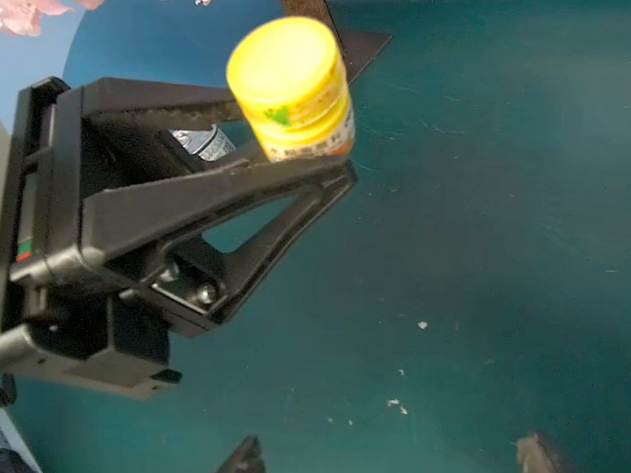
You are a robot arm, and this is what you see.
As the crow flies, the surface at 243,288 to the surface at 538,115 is 38.3 cm.
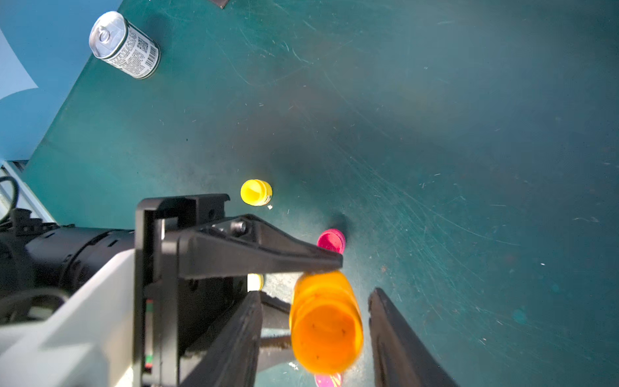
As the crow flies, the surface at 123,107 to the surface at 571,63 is 67.4 cm.
